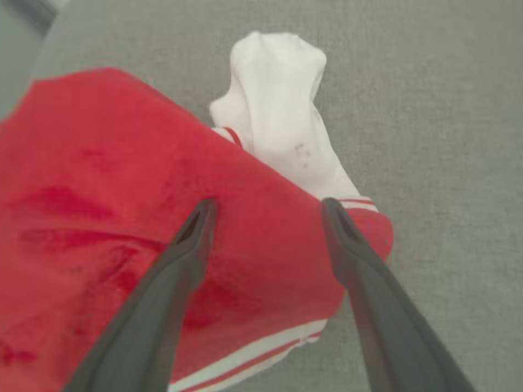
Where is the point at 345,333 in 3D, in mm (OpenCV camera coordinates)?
(47, 77, 146)

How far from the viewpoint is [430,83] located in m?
0.17

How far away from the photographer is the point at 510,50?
0.577ft

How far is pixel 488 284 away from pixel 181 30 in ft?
0.91

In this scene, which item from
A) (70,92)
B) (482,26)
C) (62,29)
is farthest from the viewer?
(62,29)

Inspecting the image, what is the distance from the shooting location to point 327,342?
14.7 centimetres

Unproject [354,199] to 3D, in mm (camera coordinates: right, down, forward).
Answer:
(54, 2, 150)

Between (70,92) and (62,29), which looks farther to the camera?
(62,29)

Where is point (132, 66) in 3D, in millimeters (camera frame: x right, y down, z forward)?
(-100, -101, 206)

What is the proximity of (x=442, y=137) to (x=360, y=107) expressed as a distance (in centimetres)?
5.8

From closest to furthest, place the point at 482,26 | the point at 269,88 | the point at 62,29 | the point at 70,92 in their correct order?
the point at 70,92 → the point at 269,88 → the point at 482,26 → the point at 62,29

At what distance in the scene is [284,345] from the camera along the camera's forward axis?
0.424ft

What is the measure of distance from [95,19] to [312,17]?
18.9 centimetres

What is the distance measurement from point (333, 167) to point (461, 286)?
101 mm

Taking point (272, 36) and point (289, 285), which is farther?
point (272, 36)

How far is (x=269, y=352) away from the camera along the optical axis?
12.7cm

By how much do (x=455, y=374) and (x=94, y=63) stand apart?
0.28m

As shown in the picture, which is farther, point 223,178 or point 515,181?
point 515,181

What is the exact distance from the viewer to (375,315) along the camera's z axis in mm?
63

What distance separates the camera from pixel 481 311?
0.461ft

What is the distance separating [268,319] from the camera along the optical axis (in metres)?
0.13

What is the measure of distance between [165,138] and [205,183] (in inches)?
0.92

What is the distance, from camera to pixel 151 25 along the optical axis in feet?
0.71
